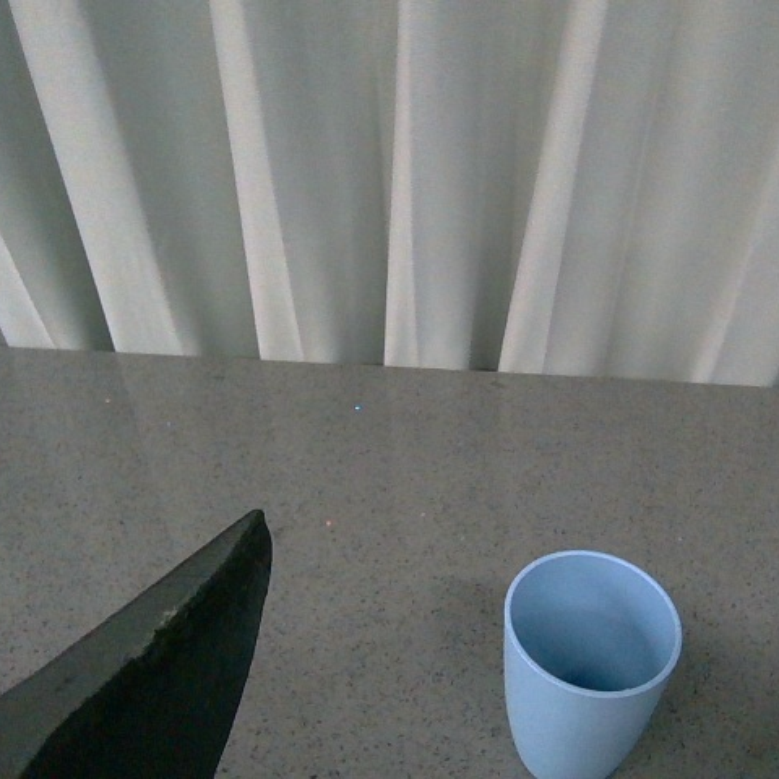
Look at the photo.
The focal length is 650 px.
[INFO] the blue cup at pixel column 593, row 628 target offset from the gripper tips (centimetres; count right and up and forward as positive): +5.4, -20.6, +15.7
